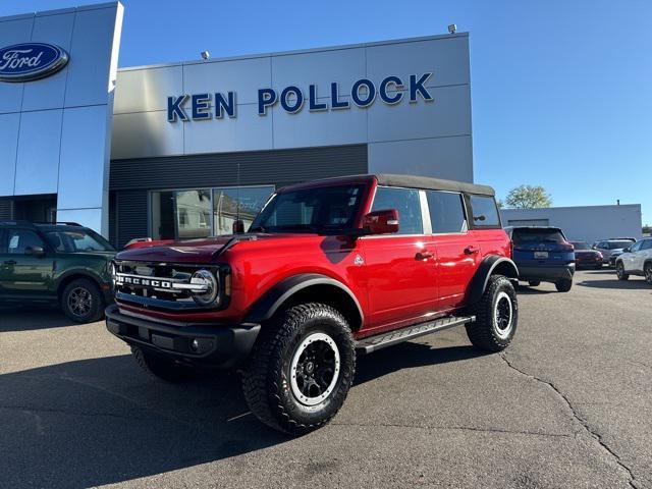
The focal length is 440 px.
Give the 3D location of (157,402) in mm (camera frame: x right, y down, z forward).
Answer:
(-1486, 1396, 3887)

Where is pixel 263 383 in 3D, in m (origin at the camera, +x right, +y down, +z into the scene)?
(-0.42, 0.94, 2.99)

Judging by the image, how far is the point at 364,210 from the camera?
399 cm

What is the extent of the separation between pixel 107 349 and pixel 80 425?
7.78 ft

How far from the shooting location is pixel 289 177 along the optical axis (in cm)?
1331

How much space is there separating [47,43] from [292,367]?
1473 cm

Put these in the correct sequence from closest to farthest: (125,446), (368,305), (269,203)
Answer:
(125,446), (368,305), (269,203)

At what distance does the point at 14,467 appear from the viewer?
9.23 ft

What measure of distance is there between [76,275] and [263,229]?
4.52 m

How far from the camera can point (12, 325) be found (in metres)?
7.27

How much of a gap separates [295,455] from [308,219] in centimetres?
216

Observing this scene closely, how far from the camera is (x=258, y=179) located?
13414mm

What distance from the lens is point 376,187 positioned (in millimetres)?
4160

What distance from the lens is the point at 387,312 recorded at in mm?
4074

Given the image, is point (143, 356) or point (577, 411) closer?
point (577, 411)

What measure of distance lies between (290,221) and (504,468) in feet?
9.10

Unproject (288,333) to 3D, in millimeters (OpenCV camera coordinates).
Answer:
(-261, 625, 3094)

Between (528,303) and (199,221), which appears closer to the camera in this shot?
(528,303)

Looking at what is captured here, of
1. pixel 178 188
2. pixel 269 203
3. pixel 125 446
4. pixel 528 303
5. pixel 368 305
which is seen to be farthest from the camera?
pixel 178 188

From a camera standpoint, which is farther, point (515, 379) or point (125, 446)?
point (515, 379)

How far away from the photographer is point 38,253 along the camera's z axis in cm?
736

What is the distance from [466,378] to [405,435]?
1.44 m

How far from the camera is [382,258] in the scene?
397 cm
